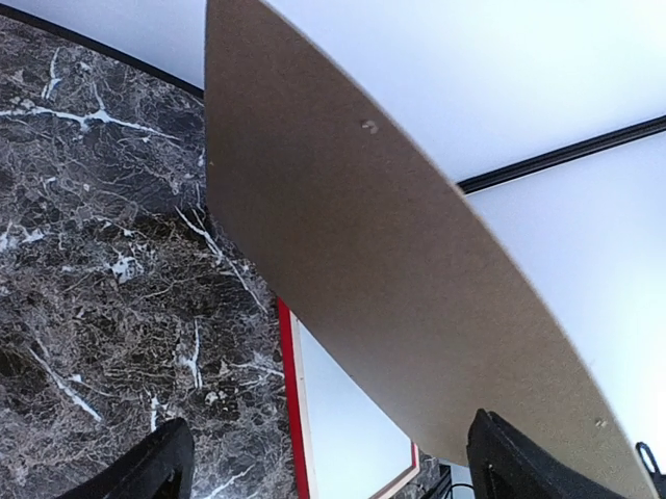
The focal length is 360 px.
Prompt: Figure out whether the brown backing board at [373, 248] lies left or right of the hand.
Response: Right

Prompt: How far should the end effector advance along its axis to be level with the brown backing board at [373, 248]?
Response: Approximately 11.3 cm

